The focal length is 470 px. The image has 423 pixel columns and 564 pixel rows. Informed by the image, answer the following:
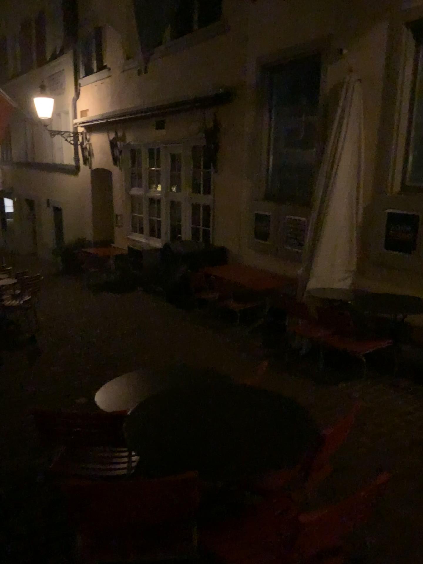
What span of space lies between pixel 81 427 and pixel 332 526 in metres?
1.15

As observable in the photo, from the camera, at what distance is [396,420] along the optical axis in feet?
11.4

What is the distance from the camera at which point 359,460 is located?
119 inches

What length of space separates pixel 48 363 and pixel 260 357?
2204 millimetres

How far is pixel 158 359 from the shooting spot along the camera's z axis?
4.99 meters

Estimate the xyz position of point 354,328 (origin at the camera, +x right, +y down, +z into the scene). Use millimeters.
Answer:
(1418, 516, 4633)

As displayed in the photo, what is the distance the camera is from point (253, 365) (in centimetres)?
468

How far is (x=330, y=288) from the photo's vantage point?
4996mm

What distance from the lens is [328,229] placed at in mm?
4941

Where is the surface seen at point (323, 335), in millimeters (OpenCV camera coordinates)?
(1012, 528, 4207)

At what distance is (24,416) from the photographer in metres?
3.61

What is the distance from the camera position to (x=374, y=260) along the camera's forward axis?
4.89m

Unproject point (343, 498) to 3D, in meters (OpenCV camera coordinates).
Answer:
(0.73, 1.22, 2.59)

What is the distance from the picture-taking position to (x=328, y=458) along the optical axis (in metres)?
1.96
